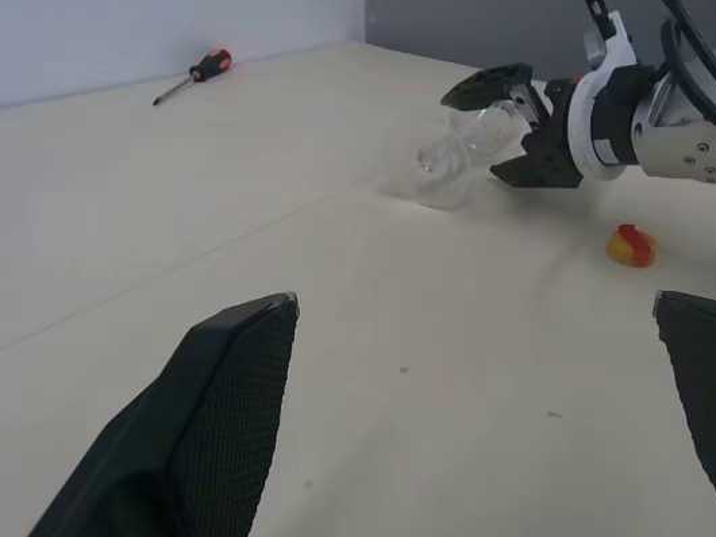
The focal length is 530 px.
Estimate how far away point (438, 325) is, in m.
0.282
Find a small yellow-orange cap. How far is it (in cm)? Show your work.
Position in the image: (630, 245)
Opposite edges: (612, 235), (653, 262)
Apparent span = √((653 − 612)² + (262 − 235)²) = 49 px
Real span ≈ 3.0 cm
Distance from the camera = focal length × real span ÷ apparent span = 530 × 3.0 ÷ 49 = 32.4 cm
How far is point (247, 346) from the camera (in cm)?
7.8
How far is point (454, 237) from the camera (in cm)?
36.0
